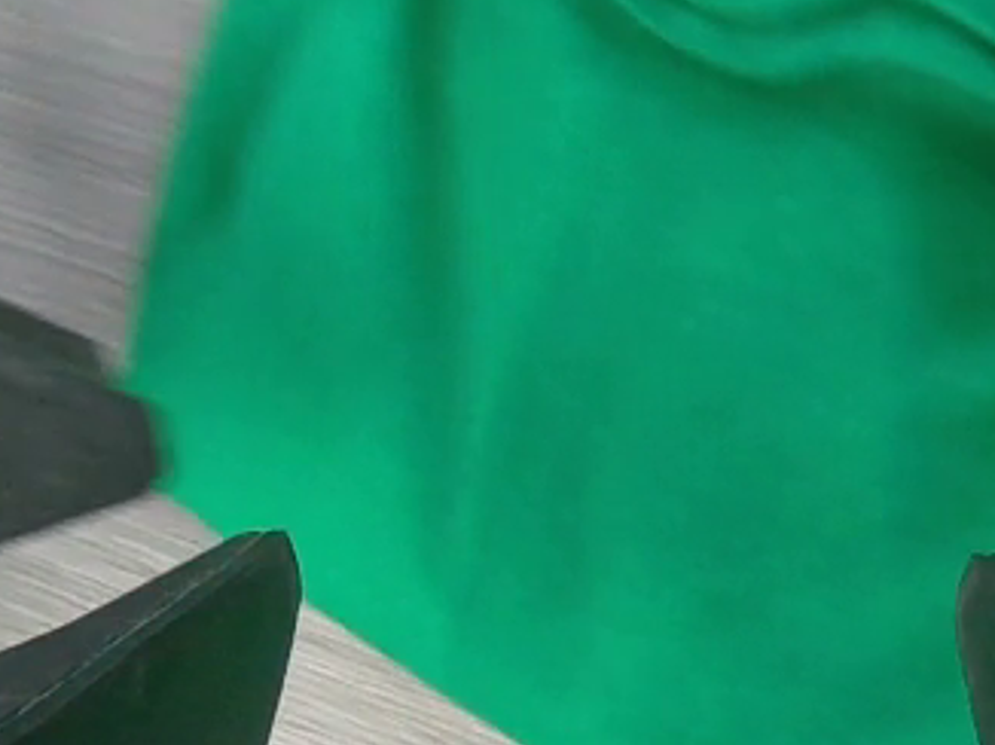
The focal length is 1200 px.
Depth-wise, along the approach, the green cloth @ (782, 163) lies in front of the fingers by 8 cm.
